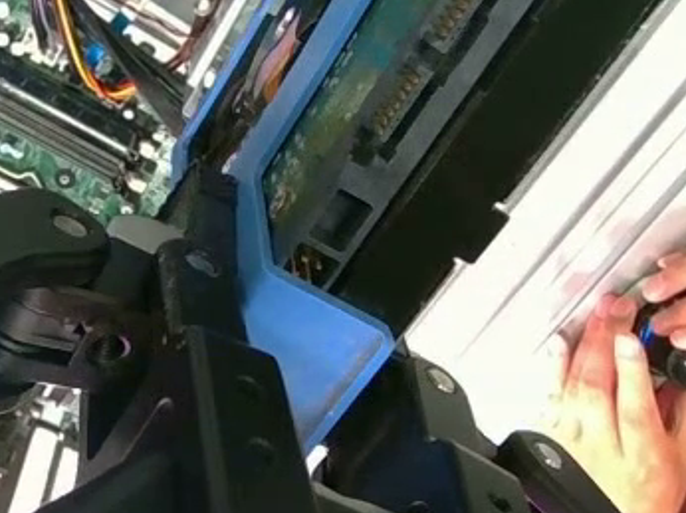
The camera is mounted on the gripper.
* **the point at 340,345 range from camera (mm):** 126
* **camera depth of the point at 219,508 (mm):** 72
* **depth reading for the point at 64,169 (mm):** 424
